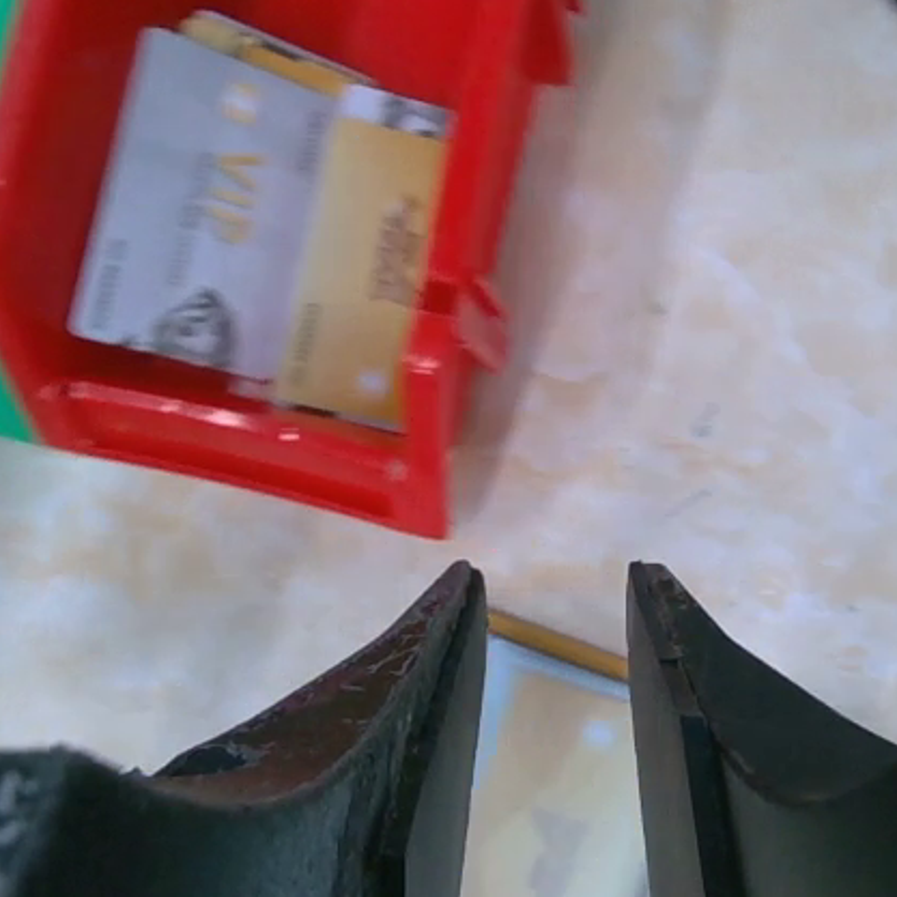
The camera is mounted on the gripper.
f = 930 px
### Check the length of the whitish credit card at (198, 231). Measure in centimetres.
8.4

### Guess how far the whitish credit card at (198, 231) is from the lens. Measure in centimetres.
25.8

